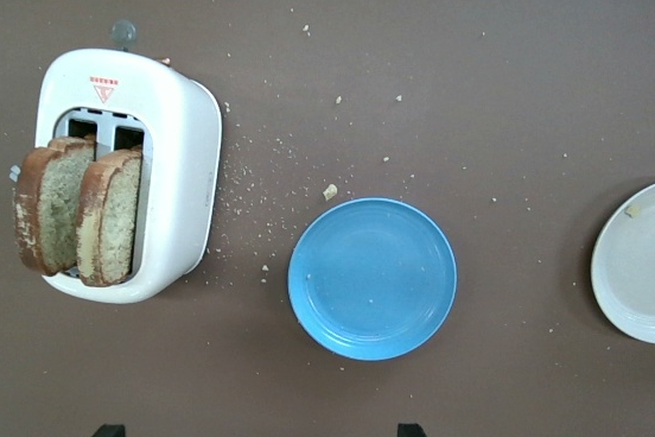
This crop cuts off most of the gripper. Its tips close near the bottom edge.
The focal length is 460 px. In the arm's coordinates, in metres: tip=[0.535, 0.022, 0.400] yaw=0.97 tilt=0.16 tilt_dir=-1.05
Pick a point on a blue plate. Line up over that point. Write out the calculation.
Blue plate: at (374, 267)
Where the gripper would land: (305, 238)
Offset right in the picture ~ 0.083 m
Offset up in the picture ~ -0.039 m
Picture right, in the arm's axes = (cos(yaw), sin(yaw)) = (cos(0.97), sin(0.97)) = (0.565, 0.825)
Picture up, in the arm's axes = (-sin(yaw), cos(yaw)) = (-0.825, 0.565)
Move = offset right * picture right + offset up * picture up = 0.083 * (0.565, 0.825) + (-0.039) * (-0.825, 0.565) = (0.079, 0.046) m
Goal = tip + move = (0.535, 0.022) + (0.079, 0.046) = (0.614, 0.068) m
Distance to move = sqrt(0.079**2 + 0.046**2) = 0.091 m
Lined up already (within 0.02 m)? 0.091 >= 0.02, so no
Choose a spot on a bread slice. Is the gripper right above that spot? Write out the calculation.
Bread slice: at (46, 190)
Where the gripper would land: (305, 238)
Offset right in the picture ~ -0.185 m
Offset up in the picture ~ 0.074 m
Picture right, in the arm's axes = (cos(yaw), sin(yaw)) = (cos(0.97), sin(0.97)) = (0.565, 0.825)
Picture up, in the arm's axes = (-sin(yaw), cos(yaw)) = (-0.825, 0.565)
Move = offset right * picture right + offset up * picture up = -0.185 * (0.565, 0.825) + 0.074 * (-0.825, 0.565) = (-0.166, -0.111) m
Goal = tip + move = (0.535, 0.022) + (-0.166, -0.111) = (0.369, -0.089) m
Distance to move = sqrt((-0.166)**2 + (-0.111)**2) = 0.200 m
Lined up (within 0.02 m)? 0.200 >= 0.02, so no
